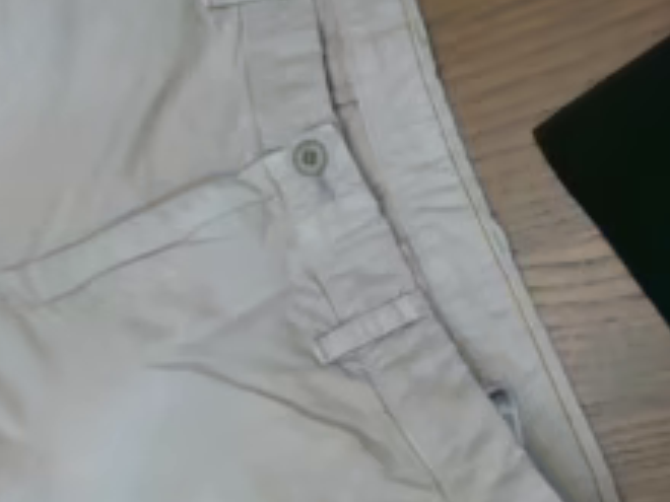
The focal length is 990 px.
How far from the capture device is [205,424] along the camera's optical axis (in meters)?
0.47

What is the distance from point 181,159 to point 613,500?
26.0cm

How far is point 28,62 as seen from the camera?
53.3 cm

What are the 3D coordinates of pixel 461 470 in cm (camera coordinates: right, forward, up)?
(5.4, 42.7, -9.5)

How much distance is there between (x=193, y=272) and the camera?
19.16 inches

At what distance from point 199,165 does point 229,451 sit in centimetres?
14.3

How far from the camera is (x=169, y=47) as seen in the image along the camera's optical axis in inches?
20.17

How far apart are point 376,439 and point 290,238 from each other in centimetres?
10.4

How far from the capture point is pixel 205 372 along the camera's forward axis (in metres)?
0.47

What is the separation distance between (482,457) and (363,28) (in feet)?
0.69

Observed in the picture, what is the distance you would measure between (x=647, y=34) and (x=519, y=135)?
7.0 cm

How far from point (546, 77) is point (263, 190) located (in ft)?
0.47

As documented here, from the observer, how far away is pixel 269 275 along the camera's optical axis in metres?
0.48

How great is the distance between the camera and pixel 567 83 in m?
0.46

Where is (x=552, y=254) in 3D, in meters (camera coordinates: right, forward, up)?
(0.095, 0.444, -0.002)

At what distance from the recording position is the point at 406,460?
0.44 m

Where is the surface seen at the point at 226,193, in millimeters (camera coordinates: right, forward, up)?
(-54, 487, 28)

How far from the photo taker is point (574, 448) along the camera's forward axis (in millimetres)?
426
